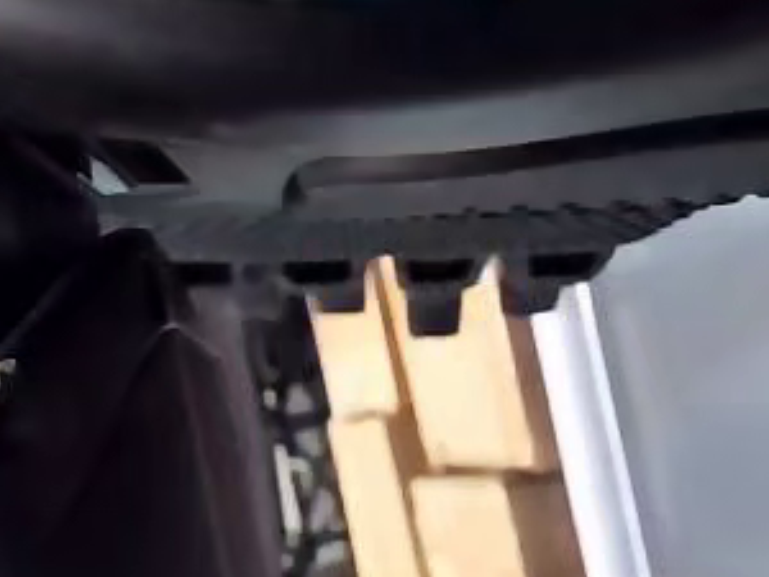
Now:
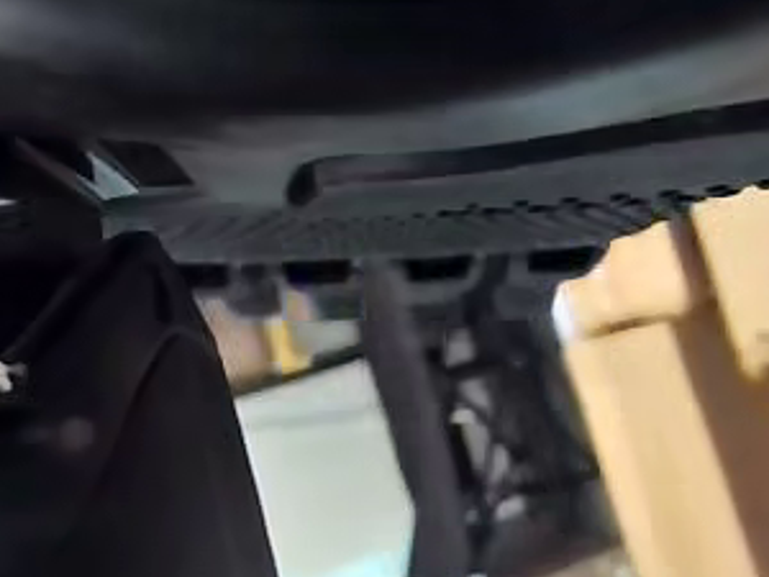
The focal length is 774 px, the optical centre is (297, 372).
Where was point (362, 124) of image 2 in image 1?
on the gripper
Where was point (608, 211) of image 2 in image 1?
on the gripper
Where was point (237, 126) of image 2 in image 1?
on the gripper
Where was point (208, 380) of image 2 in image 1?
on the gripper
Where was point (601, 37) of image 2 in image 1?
on the gripper
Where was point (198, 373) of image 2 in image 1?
on the gripper
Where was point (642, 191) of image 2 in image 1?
on the gripper
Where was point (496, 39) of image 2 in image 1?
on the gripper
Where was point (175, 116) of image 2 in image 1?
on the gripper
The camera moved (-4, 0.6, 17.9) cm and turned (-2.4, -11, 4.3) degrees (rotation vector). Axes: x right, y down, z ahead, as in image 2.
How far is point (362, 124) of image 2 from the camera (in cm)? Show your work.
In image 1: it moves with the camera, so can't triangulate
Depth by eye ≈ 6.3 cm
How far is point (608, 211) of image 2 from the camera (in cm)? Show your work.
In image 1: it moves with the camera, so can't triangulate
Depth by eye ≈ 9.4 cm
